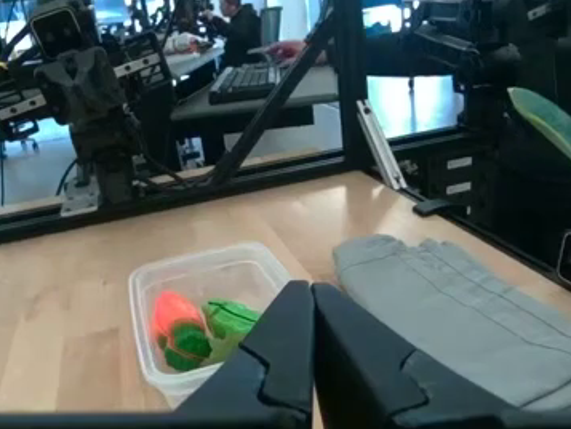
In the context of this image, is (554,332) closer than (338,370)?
No

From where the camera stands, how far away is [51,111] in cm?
51.0

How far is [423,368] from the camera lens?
0.229 feet

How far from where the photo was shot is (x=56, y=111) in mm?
517

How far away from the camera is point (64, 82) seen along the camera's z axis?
49.2cm

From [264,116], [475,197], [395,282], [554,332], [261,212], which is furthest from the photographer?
[475,197]

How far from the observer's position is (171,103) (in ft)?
3.633

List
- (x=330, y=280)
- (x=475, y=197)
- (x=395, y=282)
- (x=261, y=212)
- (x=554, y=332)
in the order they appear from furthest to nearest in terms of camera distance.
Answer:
(x=475, y=197), (x=261, y=212), (x=330, y=280), (x=395, y=282), (x=554, y=332)

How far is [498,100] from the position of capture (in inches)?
33.10

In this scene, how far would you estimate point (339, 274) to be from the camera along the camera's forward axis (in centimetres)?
47.7

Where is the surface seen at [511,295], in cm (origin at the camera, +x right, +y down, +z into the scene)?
(17.6, 6.3, 41.0)

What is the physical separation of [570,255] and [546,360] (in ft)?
0.430

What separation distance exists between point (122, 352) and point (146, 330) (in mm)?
58

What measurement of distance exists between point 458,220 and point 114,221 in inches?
17.44

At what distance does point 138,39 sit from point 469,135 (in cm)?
54.0

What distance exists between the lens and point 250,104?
1.058m

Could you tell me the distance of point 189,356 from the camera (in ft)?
1.212

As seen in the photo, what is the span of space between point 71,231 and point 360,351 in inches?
26.82

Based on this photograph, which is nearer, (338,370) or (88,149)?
(338,370)

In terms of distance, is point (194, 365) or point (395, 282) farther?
point (395, 282)

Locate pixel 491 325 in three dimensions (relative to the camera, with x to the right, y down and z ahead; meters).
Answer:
(0.149, 0.080, 0.377)

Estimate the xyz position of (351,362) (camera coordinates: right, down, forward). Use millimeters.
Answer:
(9, 21, 75)

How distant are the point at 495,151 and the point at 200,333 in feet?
2.148
